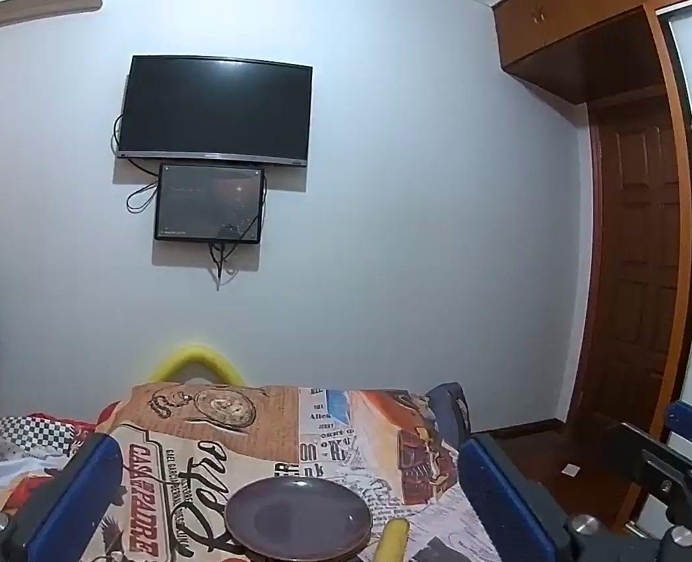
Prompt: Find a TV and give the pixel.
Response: 216,111

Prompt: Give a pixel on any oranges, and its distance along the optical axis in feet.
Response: I don't see the oranges anywhere in the frame.

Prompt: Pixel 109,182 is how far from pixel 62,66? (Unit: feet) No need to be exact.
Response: 2 feet

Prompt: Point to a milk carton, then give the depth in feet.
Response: There isn't a milk carton in this view.

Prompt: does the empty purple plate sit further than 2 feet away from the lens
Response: nope

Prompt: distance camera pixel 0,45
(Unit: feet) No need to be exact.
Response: The camera is 4 feet from pixel 0,45.

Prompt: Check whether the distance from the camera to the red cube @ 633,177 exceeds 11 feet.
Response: I don't see any red cube in this image.

